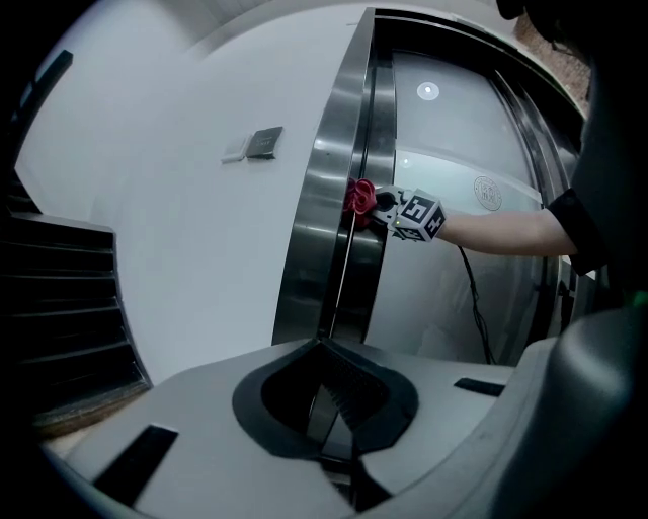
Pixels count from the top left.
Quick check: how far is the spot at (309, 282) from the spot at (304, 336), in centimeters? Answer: 9 cm
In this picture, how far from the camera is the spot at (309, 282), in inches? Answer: 9 in
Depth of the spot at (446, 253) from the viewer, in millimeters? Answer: 376 mm
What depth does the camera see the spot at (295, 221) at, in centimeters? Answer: 24 cm
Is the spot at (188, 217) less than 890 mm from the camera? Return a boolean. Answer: True
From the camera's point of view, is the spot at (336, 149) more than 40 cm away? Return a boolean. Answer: False
